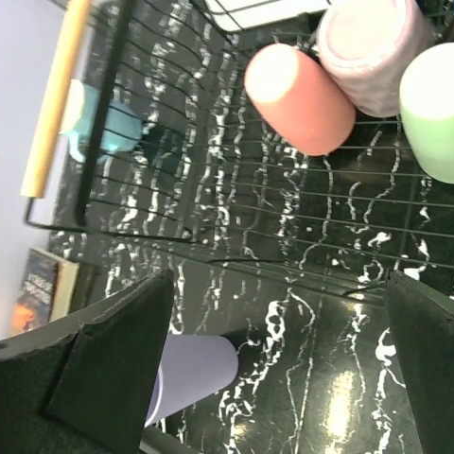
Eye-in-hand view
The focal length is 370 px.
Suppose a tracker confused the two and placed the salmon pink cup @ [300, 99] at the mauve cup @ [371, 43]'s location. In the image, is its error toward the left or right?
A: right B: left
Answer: A: right
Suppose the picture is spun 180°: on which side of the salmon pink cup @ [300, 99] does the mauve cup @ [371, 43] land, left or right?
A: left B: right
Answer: A: left
